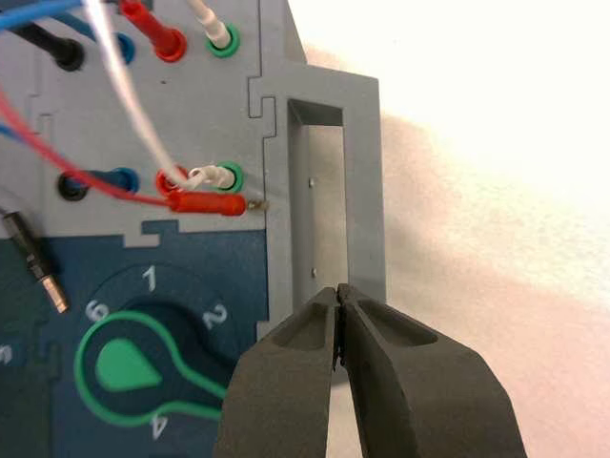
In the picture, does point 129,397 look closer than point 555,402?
Yes

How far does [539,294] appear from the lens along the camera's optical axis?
23.2 centimetres

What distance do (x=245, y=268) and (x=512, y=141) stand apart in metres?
0.175

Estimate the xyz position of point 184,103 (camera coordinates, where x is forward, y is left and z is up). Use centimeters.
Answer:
(16.9, 5.0, 5.2)

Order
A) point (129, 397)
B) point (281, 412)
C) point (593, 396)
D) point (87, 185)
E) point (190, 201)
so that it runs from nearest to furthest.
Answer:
1. point (281, 412)
2. point (190, 201)
3. point (129, 397)
4. point (87, 185)
5. point (593, 396)

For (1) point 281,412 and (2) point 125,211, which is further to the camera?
(2) point 125,211

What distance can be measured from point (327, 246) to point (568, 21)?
193 mm

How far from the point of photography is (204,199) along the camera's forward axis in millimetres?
134

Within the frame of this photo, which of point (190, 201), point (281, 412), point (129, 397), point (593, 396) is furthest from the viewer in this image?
point (593, 396)

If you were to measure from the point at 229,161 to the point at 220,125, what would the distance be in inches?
0.61

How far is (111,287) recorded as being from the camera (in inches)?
6.83

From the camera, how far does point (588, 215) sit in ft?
0.750

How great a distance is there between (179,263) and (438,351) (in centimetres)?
11.7

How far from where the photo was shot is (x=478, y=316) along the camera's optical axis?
23.6 cm

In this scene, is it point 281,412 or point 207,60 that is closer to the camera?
point 281,412

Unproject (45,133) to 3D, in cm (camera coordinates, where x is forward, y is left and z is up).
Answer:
(17.8, 11.3, 4.2)

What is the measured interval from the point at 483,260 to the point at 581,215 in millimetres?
61

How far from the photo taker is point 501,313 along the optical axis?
0.769 ft

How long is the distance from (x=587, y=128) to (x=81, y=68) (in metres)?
0.266

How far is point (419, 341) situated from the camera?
0.092 metres

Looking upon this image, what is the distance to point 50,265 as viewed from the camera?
0.174 meters

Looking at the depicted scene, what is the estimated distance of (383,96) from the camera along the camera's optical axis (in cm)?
24.4

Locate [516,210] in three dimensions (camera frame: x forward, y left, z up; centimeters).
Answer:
(23.4, -12.4, 1.1)
